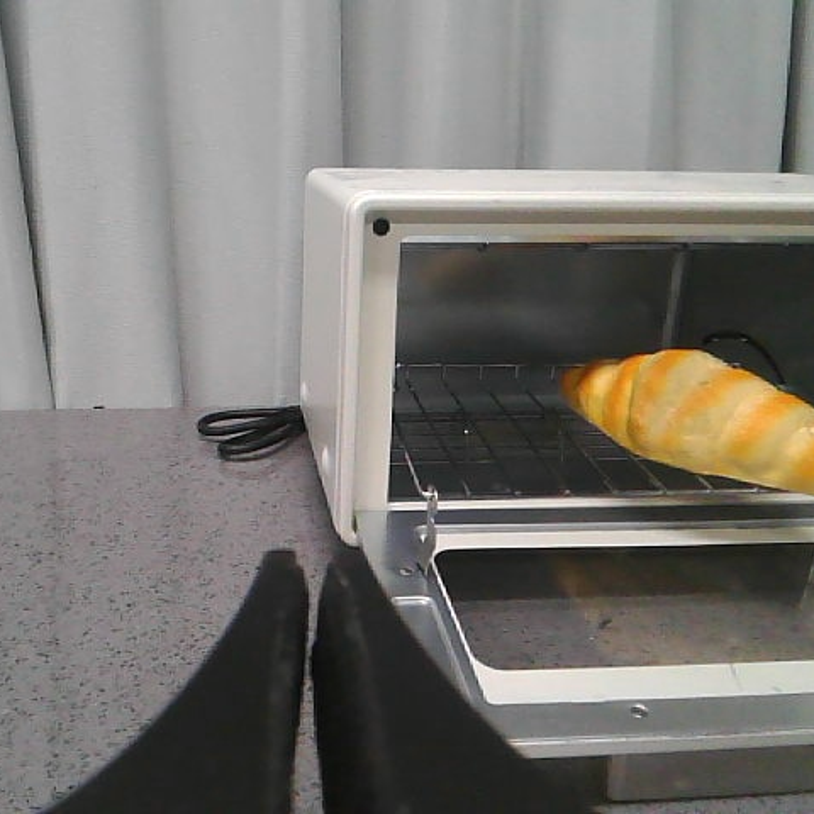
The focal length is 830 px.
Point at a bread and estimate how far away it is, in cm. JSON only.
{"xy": [696, 414], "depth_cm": 39.6}
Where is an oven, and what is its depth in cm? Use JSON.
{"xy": [643, 618], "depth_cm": 41.6}
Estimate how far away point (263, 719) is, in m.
0.07
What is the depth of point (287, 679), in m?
0.08
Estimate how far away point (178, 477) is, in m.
0.57
